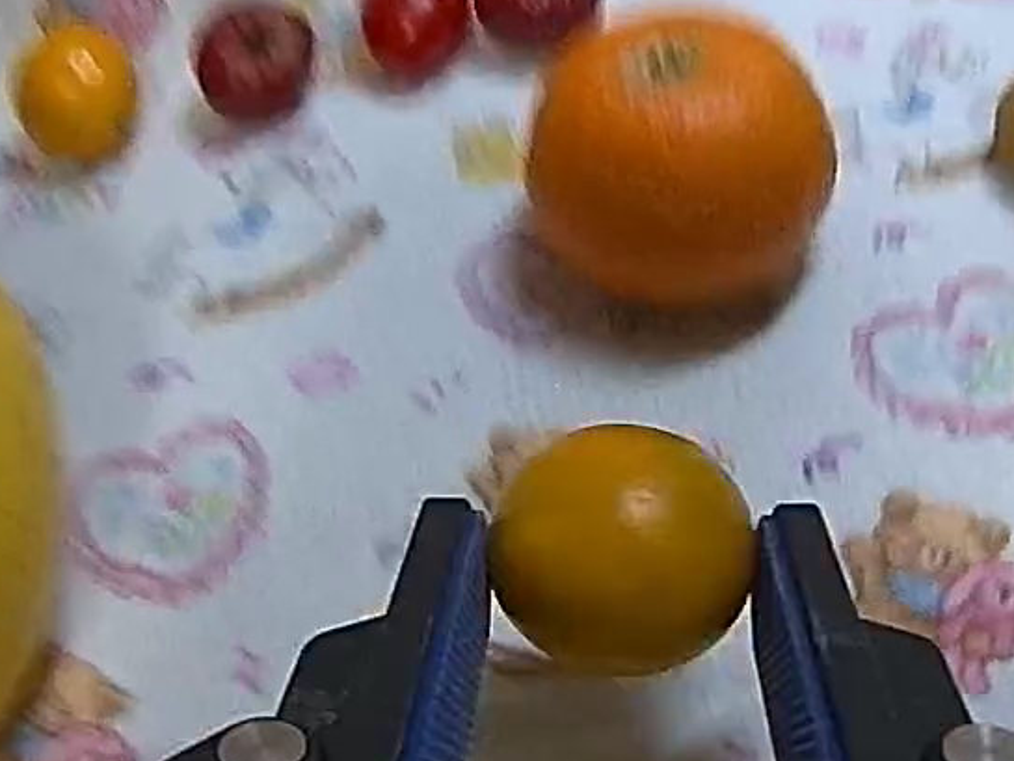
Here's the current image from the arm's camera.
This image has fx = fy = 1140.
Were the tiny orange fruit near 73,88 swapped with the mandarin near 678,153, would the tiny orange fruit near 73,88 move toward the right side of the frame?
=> yes
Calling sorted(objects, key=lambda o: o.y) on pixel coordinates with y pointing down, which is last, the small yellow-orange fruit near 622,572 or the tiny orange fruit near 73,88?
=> the small yellow-orange fruit
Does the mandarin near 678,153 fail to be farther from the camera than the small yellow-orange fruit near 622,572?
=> no
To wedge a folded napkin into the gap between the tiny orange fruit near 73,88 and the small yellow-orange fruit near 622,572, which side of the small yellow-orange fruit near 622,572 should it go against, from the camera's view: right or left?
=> left
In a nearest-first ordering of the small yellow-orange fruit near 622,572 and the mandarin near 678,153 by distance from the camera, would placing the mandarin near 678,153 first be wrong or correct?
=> wrong
